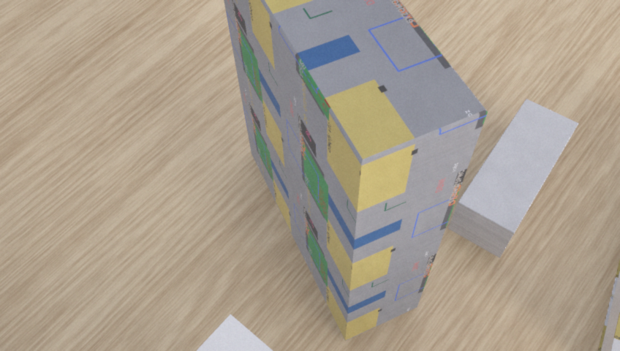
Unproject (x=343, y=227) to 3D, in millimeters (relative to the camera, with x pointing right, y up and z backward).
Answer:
(15, -23, -279)

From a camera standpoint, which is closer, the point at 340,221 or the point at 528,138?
the point at 340,221

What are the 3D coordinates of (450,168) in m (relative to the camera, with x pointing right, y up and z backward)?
(0.058, 0.003, -0.253)

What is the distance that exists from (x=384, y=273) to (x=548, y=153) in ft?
0.56

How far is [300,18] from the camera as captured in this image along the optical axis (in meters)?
0.26

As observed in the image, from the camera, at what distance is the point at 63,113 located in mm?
495

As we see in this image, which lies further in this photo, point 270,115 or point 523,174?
point 523,174

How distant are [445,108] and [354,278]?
0.11 metres

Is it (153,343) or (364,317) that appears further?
(153,343)

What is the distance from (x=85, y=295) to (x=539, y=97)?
14.73 inches

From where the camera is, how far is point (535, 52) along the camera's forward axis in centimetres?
52.0

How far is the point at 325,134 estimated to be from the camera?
24.7 cm

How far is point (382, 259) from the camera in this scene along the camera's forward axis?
30.4 cm

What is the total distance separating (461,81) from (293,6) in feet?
0.25

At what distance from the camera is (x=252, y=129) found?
42.0 centimetres

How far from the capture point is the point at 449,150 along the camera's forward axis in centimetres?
23.9

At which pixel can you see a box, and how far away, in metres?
(355, 142), 0.220 metres

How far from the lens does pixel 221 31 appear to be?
1.776 feet
